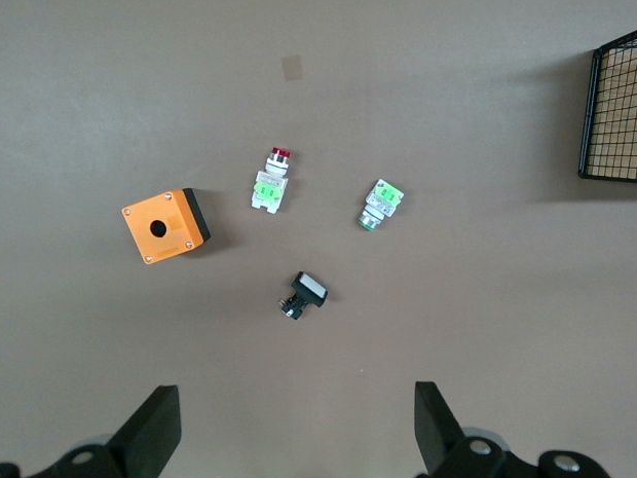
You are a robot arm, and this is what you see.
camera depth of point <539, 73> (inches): 19.3
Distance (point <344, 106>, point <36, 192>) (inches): 17.7
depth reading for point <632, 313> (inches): 21.5
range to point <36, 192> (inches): 22.3
